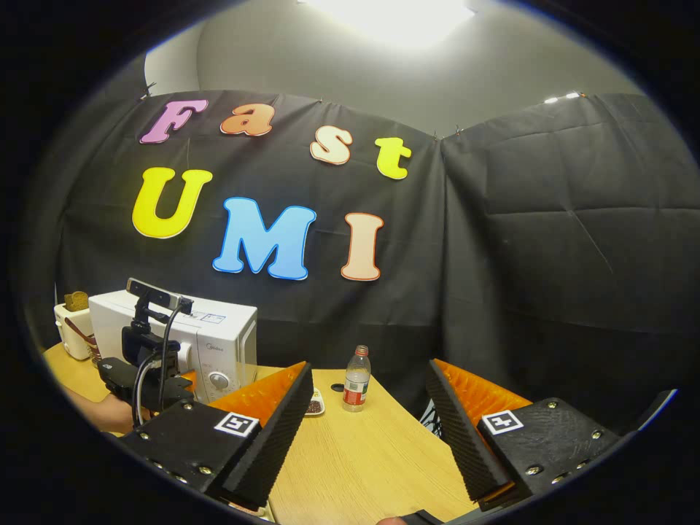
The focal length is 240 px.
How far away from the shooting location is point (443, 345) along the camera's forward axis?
783 millimetres

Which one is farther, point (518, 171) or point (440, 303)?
point (440, 303)

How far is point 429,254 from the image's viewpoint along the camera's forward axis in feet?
3.09

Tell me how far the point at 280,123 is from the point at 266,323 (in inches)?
37.08

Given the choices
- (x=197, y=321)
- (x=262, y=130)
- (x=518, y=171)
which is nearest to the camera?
(x=197, y=321)

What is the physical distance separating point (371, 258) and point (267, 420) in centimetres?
83.3

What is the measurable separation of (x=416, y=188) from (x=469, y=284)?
0.54 metres

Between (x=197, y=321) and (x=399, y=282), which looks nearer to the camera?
(x=197, y=321)

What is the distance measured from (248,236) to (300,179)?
32.2 centimetres

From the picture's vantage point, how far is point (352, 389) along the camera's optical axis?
0.46 m

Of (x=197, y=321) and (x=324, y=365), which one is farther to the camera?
(x=324, y=365)

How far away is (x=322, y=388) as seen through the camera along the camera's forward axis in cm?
57.4

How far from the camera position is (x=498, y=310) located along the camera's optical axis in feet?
2.27

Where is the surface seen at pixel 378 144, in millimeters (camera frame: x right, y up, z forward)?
(127, 640, 969)

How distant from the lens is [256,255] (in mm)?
768

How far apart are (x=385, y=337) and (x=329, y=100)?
4.514 feet

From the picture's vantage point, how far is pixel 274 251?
0.80 metres

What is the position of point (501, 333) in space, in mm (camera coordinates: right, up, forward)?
(536, -288, 662)

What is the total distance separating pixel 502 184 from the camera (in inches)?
27.99

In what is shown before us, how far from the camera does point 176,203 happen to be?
2.191 ft

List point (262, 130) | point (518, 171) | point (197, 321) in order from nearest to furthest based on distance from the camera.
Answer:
point (197, 321), point (518, 171), point (262, 130)

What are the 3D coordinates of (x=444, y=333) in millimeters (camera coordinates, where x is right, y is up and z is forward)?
(357, -308, 788)

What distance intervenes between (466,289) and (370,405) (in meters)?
0.58
